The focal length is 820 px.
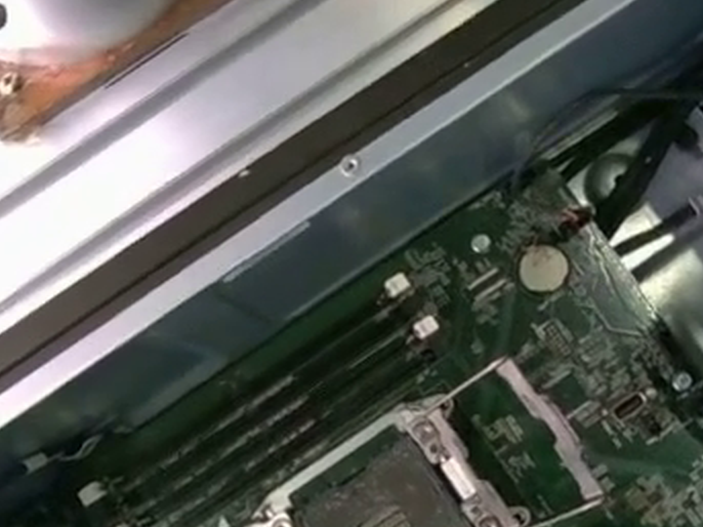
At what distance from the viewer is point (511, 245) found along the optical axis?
341mm

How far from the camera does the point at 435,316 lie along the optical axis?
33.7 centimetres

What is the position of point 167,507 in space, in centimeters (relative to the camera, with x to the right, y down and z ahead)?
(-7.6, 10.0, 33.0)

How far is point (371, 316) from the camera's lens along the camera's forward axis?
1.105ft

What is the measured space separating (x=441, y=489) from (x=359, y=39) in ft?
0.67

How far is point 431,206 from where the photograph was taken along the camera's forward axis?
315 mm

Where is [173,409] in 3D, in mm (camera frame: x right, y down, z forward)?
(-73, 60, 337)

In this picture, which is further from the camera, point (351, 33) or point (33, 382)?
point (351, 33)

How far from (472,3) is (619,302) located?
153mm

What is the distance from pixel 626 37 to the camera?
0.881ft

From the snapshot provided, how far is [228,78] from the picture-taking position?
1.266 feet

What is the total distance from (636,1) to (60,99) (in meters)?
0.27

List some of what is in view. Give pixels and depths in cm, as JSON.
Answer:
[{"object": "cpu cover", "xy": [570, 456], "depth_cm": 31.5}]

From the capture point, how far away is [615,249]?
0.35 m

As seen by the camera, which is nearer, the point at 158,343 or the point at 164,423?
the point at 158,343

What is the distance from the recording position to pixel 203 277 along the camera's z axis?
0.640 feet

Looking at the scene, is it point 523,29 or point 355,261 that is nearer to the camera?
point 523,29

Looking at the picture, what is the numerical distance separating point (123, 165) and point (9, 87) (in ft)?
0.20
